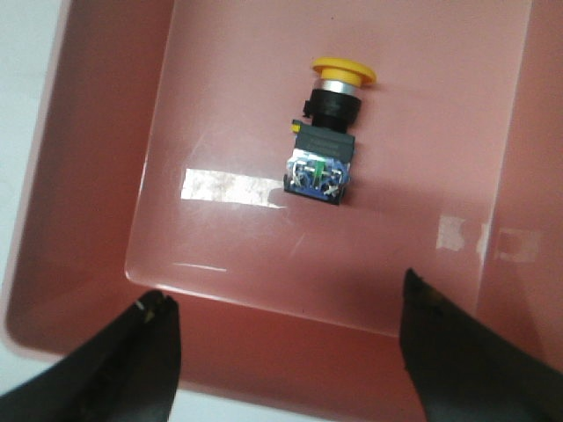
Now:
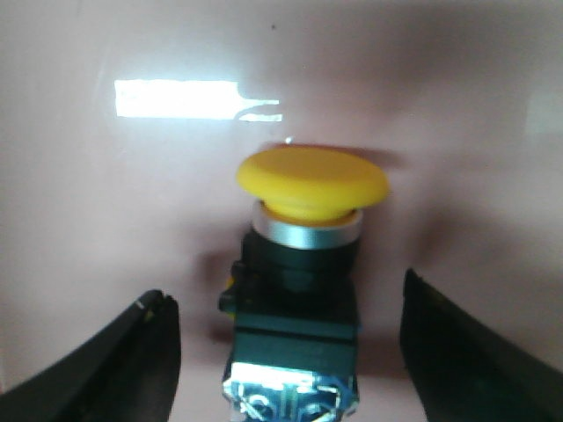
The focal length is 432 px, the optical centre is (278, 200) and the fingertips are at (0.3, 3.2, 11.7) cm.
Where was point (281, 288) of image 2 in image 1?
[323, 115]
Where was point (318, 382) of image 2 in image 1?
[332, 167]
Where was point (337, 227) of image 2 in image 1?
[353, 86]
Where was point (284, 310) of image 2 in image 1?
[322, 127]
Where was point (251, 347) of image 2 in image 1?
[304, 142]
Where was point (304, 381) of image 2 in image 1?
[326, 165]
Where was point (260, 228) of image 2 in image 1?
[317, 86]
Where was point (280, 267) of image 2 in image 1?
[324, 101]
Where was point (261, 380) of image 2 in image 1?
[305, 161]
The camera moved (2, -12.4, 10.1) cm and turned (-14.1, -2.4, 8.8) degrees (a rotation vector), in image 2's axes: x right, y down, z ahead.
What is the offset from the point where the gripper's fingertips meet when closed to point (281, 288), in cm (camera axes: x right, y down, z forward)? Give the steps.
Match in image 1: (323, 115)
Lens distortion: small
Without the rotation = (323, 115) rotated by (14.1, 2.4, -8.8) degrees = (323, -12)
Shift in y = -12 - 288 = -300 px
Pixels from centre = -12 - 200 = -212 px
Depth = (focal length * move down - pixels from centre * move ahead) / shift = (432 * (-12.4) - (-212) * 10.1) / (-300) = (-5356.8 - (-2141.2)) / (-300) = -3215.6 / (-300) = 10.7 cm
Right of the camera = (x - centre x) * depth / focal length = (281 - 278) * 10.7 / 432 = 0.1 cm
Down from the camera = (y - centre y) * depth / focal length = (288 - 200) * 10.7 / 432 = 2.2 cm
Offset = (right, down, depth) - fingertips = (0.1, 2.2, 10.7) - (0.3, 3.2, 11.7) = (-0.2, -1.0, -1.0) cm
Between the fingers? maybe
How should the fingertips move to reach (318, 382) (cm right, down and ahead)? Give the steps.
Match in image 1: (332, 167)
Lens distortion: small
Without the rotation = (332, 167) rotated by (14.1, 2.4, -8.8) degrees = (339, 46)
Shift in y = 46 - 382 = -336 px
Pixels from centre = 46 - 200 = -154 px
Depth = (focal length * move down - pixels from centre * move ahead) / shift = (432 * (-12.4) - (-154) * 10.1) / (-336) = (-5356.8 - (-1555.4)) / (-336) = -3801.4 / (-336) = 11.3 cm
Right of the camera = (x - centre x) * depth / focal length = (318 - 278) * 11.3 / 432 = 1.0 cm
Down from the camera = (y - centre y) * depth / focal length = (382 - 200) * 11.3 / 432 = 4.8 cm
Offset = (right, down, depth) - fingertips = (1.0, 4.8, 11.3) - (0.3, 3.2, 11.7) = (0.7, 1.6, -0.4) cm
Between the fingers? maybe
